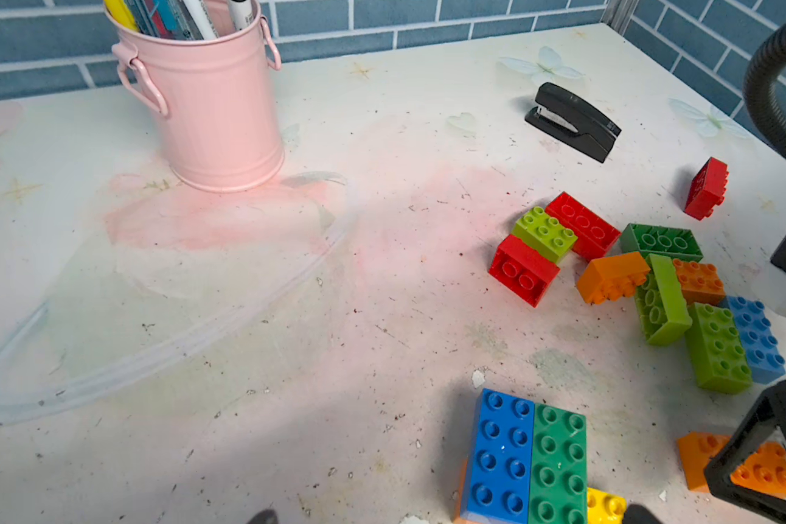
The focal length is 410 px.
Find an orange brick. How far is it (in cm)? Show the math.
Location: (611, 278)
Edges: (577, 286), (649, 269)
Size in the image = √((649 - 577)² + (286 - 269)²) = 74 px
Real size ≈ 5.8 cm
Distance = focal length × real size / size in the image = 410 × 5.8 / 74 = 32.1 cm
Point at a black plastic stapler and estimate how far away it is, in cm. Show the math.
Location: (563, 113)
Edges: (535, 100), (614, 143)
Size in the image = √((614 - 535)² + (143 - 100)²) = 90 px
Real size ≈ 9.7 cm
Distance = focal length × real size / size in the image = 410 × 9.7 / 90 = 44.2 cm
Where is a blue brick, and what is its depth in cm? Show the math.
Location: (493, 501)
Edges: (469, 455), (530, 465)
Size in the image = √((530 - 469)² + (465 - 455)²) = 62 px
Real size ≈ 3.3 cm
Distance = focal length × real size / size in the image = 410 × 3.3 / 62 = 21.8 cm
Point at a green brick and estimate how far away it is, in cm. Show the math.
Location: (558, 519)
Edges: (531, 472), (586, 479)
Size in the image = √((586 - 531)² + (479 - 472)²) = 55 px
Real size ≈ 3.1 cm
Distance = focal length × real size / size in the image = 410 × 3.1 / 55 = 23.1 cm
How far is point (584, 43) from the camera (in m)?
0.624
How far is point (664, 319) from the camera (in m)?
0.316
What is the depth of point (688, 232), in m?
0.381
